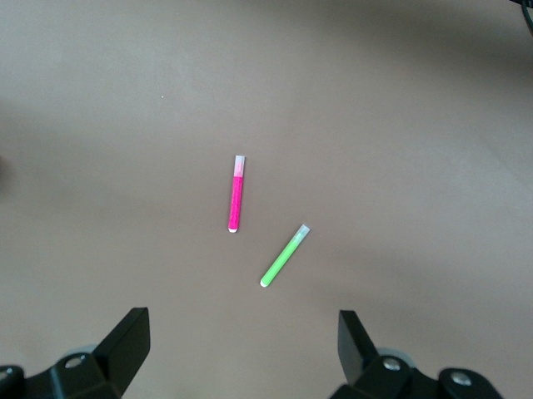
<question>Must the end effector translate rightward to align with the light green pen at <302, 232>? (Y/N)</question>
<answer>Y</answer>
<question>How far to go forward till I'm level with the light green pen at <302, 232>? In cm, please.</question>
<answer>38.5</answer>
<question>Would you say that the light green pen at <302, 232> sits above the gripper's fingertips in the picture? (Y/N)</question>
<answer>Y</answer>
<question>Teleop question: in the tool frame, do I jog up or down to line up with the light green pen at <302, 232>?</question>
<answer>down</answer>
